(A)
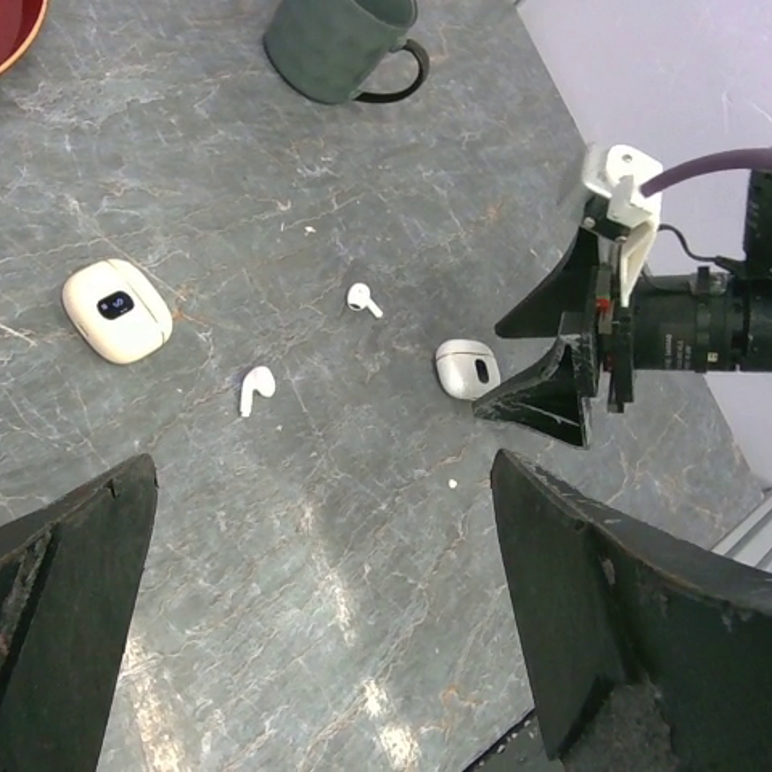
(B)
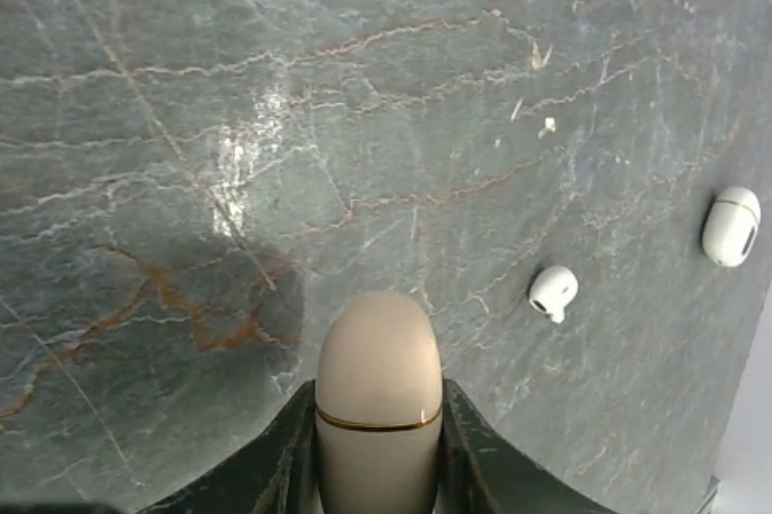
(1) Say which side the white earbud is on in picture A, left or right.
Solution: left
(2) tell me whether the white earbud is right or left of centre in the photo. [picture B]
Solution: right
